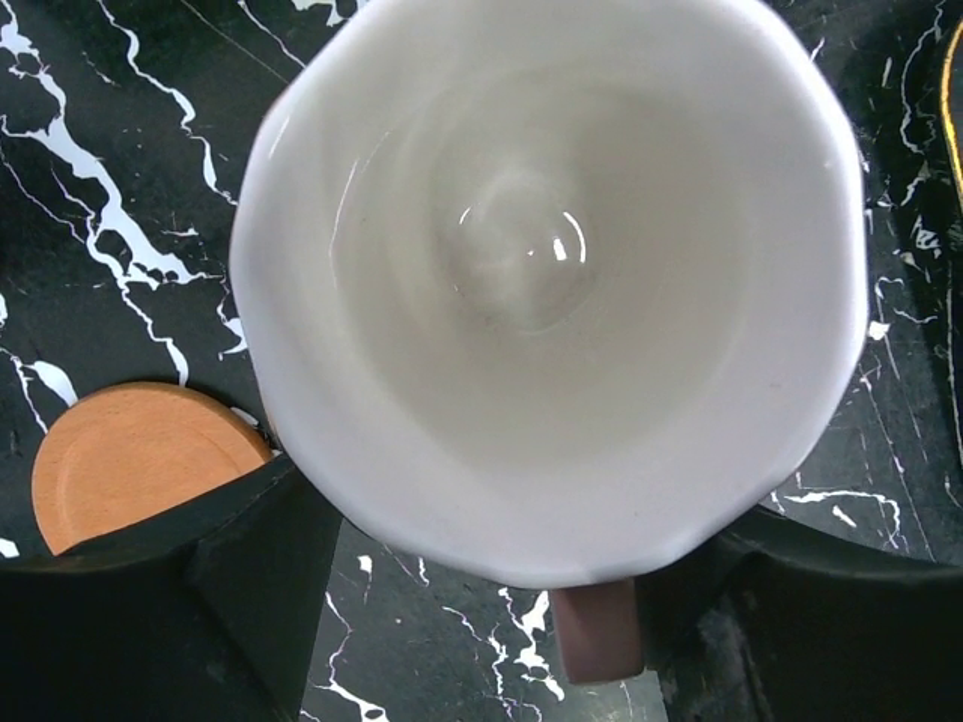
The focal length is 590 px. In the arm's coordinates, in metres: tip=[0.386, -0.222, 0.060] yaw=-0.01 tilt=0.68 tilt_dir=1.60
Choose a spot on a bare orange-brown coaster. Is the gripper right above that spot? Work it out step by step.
Bare orange-brown coaster: pixel (139, 450)
Where the gripper would land: (482, 397)
Offset right in the picture ~ -0.116 m
Offset up in the picture ~ -0.020 m
Picture right, in the arm's axes = (cos(yaw), sin(yaw)) = (cos(-0.01), sin(-0.01)) = (1.000, -0.010)
Picture up, in the arm's axes = (-sin(yaw), cos(yaw)) = (0.010, 1.000)
Move = offset right * picture right + offset up * picture up = -0.116 * (1.000, -0.010) + (-0.020) * (0.010, 1.000) = (-0.116, -0.019) m
Goal = tip + move = (0.386, -0.222) + (-0.116, -0.019) = (0.270, -0.241) m
Distance to move = sqrt((-0.116)**2 + (-0.019)**2) = 0.118 m
Lined up (within 0.02 m)? 0.118 >= 0.02, so no
